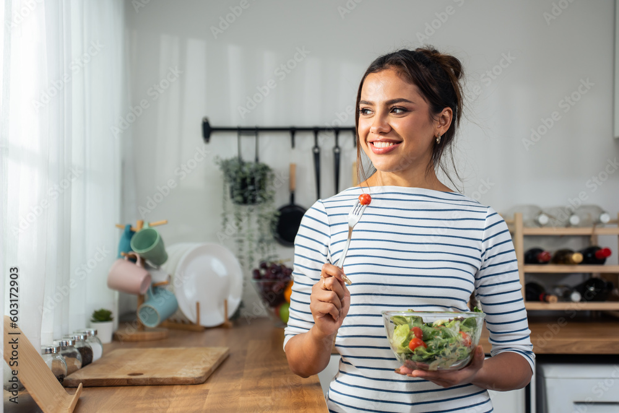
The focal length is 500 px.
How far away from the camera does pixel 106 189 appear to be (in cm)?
153

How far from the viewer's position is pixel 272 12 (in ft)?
6.43

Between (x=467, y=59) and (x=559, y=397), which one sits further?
(x=467, y=59)

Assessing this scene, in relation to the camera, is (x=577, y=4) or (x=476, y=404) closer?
(x=476, y=404)

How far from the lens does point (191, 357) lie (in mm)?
1146

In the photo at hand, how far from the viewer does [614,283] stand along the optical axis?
72.0 inches

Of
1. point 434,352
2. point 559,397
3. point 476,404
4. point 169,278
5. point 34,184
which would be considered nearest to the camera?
point 434,352

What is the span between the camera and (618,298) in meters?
1.81

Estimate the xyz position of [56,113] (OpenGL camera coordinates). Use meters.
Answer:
(-0.54, 0.20, -1.07)

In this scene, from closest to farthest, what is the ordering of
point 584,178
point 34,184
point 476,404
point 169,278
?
1. point 476,404
2. point 34,184
3. point 169,278
4. point 584,178

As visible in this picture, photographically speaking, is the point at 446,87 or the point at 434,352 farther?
the point at 446,87

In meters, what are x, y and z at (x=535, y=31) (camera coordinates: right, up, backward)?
(0.88, 0.69, -1.96)

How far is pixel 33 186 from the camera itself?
3.15ft

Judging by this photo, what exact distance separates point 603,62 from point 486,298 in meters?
1.60

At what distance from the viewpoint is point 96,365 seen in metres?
1.07

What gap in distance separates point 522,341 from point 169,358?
755 millimetres

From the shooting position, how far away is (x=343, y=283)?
2.24 feet

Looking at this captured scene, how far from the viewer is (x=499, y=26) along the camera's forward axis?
1962 millimetres

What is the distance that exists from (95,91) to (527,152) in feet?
5.13

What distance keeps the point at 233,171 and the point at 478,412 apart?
1297 mm

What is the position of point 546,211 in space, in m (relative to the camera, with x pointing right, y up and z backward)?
(0.91, -0.02, -1.91)

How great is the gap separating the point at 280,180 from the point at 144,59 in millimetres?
699

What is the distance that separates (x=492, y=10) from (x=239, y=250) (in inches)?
53.6
